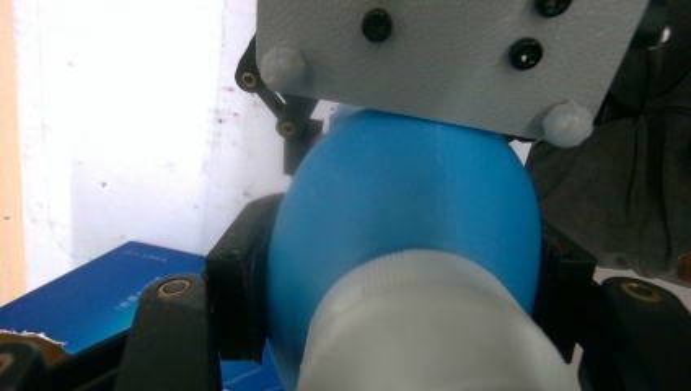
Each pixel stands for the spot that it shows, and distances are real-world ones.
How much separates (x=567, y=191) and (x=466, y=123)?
0.47 meters

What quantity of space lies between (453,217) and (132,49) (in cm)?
37.6

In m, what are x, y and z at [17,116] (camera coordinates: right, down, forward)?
(-0.339, -0.082, 0.362)

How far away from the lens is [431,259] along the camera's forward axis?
0.07 m

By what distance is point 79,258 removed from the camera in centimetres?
40.1

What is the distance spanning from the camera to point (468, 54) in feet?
0.22

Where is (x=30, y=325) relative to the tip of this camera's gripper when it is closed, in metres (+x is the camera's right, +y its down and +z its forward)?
(-0.229, 0.082, 0.131)

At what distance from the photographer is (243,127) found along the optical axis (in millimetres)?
346

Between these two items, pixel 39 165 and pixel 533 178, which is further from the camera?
pixel 533 178

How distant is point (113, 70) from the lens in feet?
1.12

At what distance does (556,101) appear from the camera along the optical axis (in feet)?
0.23

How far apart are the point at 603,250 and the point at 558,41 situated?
0.49 meters

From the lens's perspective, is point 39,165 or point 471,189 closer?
point 471,189

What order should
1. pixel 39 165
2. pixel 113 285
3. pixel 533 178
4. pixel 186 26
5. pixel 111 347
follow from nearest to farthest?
pixel 111 347 → pixel 113 285 → pixel 186 26 → pixel 39 165 → pixel 533 178

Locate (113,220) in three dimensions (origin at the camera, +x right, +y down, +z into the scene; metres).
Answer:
(-0.255, 0.027, 0.385)

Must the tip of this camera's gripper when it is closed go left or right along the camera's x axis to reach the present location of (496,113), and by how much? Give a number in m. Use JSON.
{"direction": "right", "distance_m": 0.021}

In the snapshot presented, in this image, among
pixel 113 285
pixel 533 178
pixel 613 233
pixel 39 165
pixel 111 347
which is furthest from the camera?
pixel 533 178

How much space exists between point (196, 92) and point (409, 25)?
0.32 metres

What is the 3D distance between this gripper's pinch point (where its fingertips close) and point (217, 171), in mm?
286

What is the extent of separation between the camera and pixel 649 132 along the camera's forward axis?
0.44m

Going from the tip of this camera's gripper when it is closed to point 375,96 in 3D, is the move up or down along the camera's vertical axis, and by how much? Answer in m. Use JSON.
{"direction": "up", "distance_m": 0.028}

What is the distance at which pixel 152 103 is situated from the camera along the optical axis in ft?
1.14

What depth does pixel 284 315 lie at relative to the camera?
0.260ft

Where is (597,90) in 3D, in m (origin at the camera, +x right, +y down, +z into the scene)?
(0.048, -0.020, 0.067)

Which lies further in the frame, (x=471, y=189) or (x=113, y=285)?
(x=113, y=285)

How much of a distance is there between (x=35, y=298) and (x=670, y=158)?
0.64 meters

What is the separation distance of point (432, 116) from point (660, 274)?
0.52m
